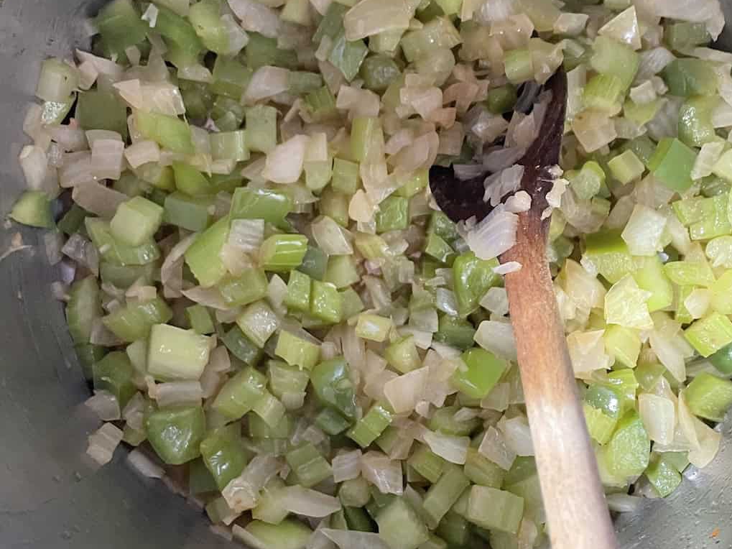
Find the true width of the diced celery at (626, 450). 0.5 in
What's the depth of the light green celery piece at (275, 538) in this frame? 12.6 in
